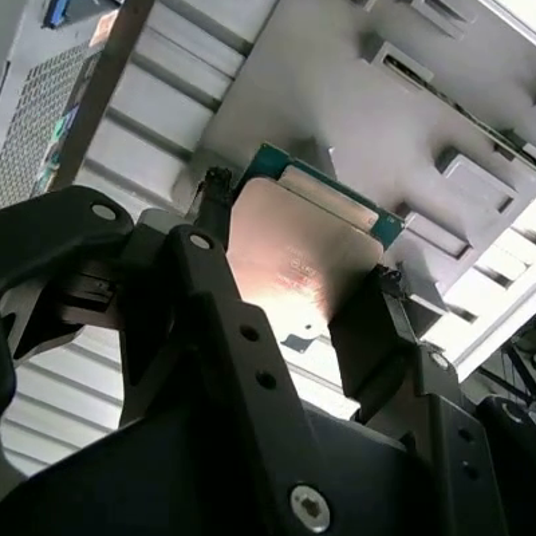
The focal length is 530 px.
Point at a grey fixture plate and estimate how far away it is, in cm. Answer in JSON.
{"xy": [310, 83], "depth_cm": 33.1}
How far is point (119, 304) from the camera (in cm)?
10.6
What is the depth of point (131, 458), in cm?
6.6
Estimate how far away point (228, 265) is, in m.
0.105
